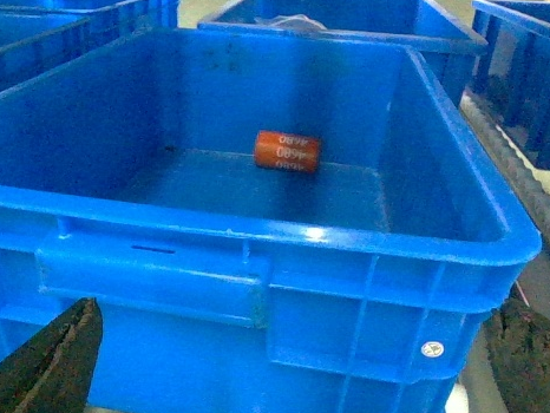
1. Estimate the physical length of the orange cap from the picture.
7.6 cm
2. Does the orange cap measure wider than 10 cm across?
no
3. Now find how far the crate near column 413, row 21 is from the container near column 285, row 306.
89.0 cm
